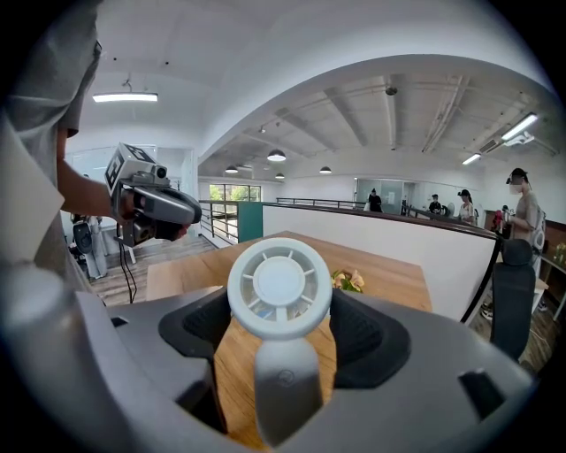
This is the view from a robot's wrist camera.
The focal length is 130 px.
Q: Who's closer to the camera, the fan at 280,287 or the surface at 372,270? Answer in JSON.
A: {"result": "fan at 280,287"}
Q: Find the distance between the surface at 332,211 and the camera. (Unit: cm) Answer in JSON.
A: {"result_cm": 89.0}
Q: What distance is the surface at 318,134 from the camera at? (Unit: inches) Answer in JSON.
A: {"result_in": 167.9}
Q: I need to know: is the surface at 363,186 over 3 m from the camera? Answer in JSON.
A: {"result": true}
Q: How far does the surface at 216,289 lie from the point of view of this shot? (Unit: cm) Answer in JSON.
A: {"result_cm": 7.4}
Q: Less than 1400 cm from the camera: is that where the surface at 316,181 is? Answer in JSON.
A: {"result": true}
